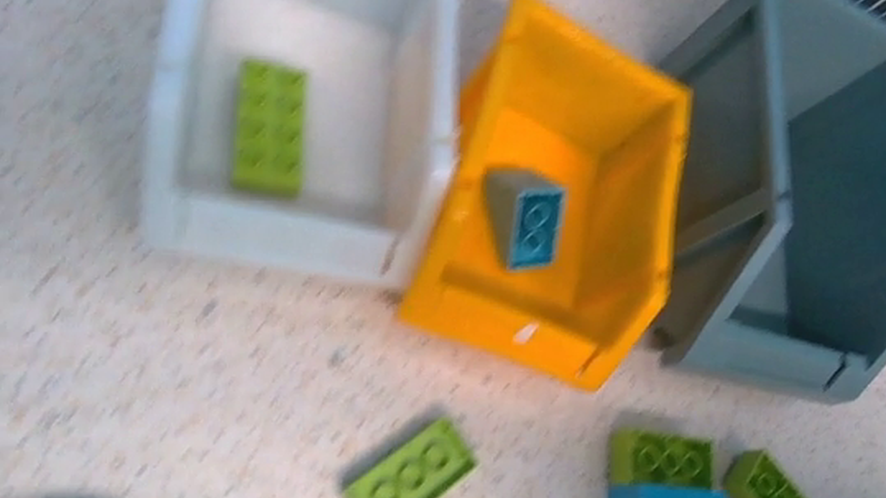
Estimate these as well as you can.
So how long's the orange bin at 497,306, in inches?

Looks like 7.1in.

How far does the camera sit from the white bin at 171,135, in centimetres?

I'd say 24.9cm.

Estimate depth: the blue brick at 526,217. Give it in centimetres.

Its depth is about 35.9cm.

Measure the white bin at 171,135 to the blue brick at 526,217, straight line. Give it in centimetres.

The distance is about 18.0cm.

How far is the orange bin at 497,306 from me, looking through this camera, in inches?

Somewhere near 12.6in.

